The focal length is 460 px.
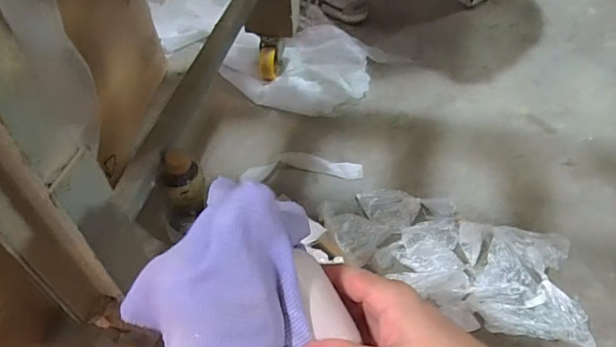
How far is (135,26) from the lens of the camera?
2.785ft

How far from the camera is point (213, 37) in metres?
0.723

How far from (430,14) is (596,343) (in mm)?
801

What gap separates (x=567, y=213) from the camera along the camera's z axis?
78.2 centimetres

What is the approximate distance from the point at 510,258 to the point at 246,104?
23.16 inches

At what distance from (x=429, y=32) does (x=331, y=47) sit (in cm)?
24.3

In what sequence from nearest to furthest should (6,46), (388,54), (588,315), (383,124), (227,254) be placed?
1. (227,254)
2. (6,46)
3. (588,315)
4. (383,124)
5. (388,54)

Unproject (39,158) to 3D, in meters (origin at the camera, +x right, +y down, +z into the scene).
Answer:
(-0.193, -0.011, 0.331)

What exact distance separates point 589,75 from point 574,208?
39.3 centimetres

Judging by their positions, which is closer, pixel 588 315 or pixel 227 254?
pixel 227 254

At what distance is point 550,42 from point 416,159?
462mm

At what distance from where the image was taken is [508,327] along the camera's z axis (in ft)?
2.137

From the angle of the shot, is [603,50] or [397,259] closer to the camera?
[397,259]

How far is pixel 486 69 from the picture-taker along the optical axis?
3.333ft

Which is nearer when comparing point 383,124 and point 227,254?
point 227,254

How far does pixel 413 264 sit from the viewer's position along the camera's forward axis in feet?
2.353

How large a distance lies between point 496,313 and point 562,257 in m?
0.171

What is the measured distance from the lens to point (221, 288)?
0.729 feet

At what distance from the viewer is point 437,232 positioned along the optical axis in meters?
0.761

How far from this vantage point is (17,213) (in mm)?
440

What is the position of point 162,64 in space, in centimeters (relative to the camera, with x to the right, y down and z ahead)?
(-32.3, -24.2, 102.2)

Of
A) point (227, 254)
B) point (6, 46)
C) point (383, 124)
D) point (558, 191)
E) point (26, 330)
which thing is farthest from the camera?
point (383, 124)

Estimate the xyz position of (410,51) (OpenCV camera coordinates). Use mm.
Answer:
(235, -279, 1049)
